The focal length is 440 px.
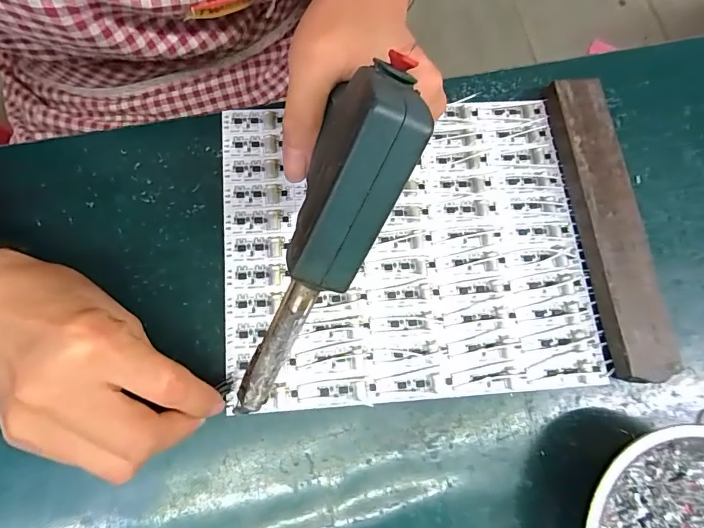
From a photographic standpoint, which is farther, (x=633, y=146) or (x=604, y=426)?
(x=633, y=146)

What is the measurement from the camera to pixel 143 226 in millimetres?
271

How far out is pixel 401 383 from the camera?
10.51 inches

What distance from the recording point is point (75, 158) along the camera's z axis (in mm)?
274

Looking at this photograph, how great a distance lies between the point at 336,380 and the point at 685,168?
0.29 metres

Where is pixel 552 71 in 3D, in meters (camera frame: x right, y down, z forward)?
(0.151, -0.147, 0.334)

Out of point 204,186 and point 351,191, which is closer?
point 351,191

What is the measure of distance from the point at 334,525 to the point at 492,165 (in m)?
0.25

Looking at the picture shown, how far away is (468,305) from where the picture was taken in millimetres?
283

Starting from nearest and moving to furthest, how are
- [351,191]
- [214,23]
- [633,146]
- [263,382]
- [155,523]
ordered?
[351,191]
[263,382]
[155,523]
[214,23]
[633,146]

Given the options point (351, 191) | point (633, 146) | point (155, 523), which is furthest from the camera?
point (633, 146)

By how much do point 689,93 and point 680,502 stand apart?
27.9cm

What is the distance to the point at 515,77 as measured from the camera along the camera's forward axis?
1.079 ft

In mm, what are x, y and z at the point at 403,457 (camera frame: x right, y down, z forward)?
(28, 111, 262)

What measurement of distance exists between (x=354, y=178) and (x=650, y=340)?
0.729 ft

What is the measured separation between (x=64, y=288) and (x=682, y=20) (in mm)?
1608

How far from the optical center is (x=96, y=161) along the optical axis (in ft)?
0.90

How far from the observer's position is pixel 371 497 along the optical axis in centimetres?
25.5

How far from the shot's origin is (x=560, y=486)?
26.5 centimetres

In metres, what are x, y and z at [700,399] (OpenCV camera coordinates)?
(0.210, 0.081, 0.285)

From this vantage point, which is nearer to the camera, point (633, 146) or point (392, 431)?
point (392, 431)

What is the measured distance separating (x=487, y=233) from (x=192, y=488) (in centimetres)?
23.5

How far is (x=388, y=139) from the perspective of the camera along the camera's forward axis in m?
0.15
